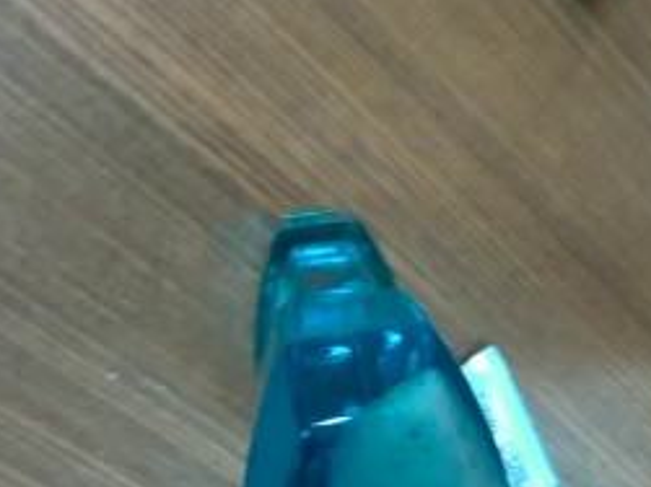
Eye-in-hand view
From where this photo was taken, how far away is the spot at 333,195?
A. 23.9 cm B. 13.9 cm C. 8.1 cm
Answer: A
Depth estimate for the spot at 73,14, please.
A. 21.4 cm B. 43.0 cm
Answer: A
Of the spot at 613,301 and the spot at 45,270, which is a longer way from the camera?
A. the spot at 613,301 B. the spot at 45,270
Answer: A
